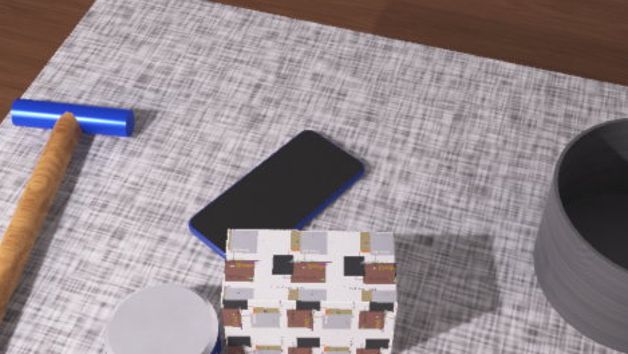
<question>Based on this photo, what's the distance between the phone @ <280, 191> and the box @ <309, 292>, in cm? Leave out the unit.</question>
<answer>16.8</answer>
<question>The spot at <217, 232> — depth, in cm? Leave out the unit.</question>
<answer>74.9</answer>
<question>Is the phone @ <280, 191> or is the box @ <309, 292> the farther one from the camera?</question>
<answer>phone</answer>
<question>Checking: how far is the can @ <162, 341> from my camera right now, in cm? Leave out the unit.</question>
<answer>64.9</answer>
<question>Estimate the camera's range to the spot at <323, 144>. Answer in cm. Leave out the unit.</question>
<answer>81.8</answer>
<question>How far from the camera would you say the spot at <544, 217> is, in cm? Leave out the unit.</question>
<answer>70.4</answer>
